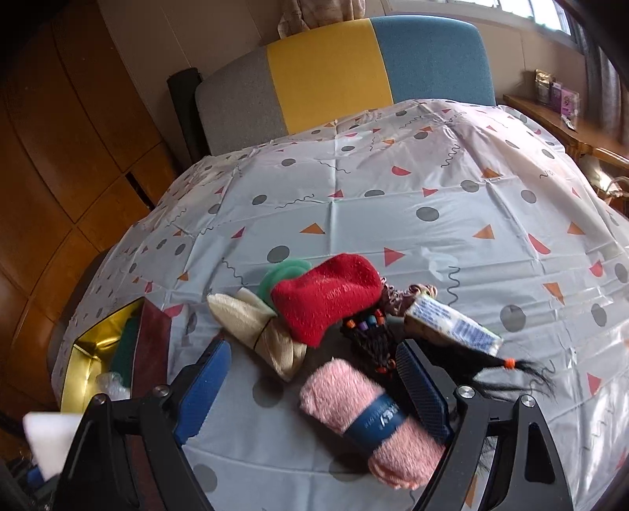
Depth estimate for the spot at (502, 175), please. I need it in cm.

26.5 cm

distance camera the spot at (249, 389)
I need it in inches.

8.1 in

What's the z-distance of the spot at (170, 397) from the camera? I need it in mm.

65 mm

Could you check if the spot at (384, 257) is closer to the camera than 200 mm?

nope

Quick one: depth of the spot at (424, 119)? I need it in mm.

413 mm

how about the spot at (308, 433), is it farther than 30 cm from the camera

nope

